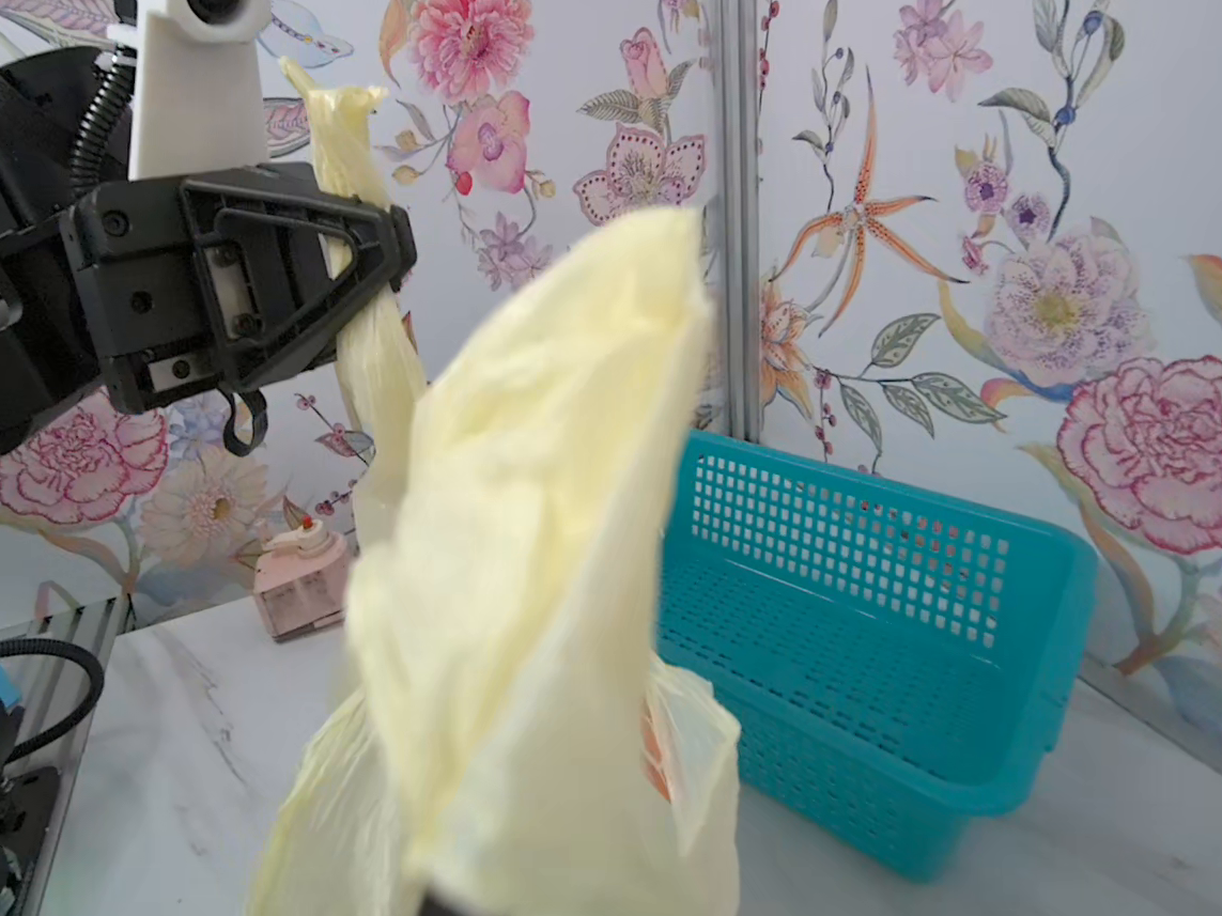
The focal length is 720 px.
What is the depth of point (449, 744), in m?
0.080
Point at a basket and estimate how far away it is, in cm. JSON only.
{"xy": [875, 614], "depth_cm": 59.1}
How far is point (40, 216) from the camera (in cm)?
27.3
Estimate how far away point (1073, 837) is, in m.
0.413
